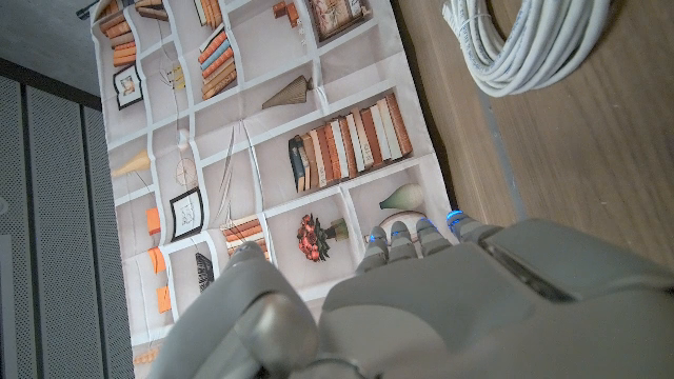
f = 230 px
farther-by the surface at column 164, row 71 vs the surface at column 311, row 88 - 12.3 cm
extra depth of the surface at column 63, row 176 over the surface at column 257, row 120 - 52.2 cm
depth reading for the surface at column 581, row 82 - 13.3 cm
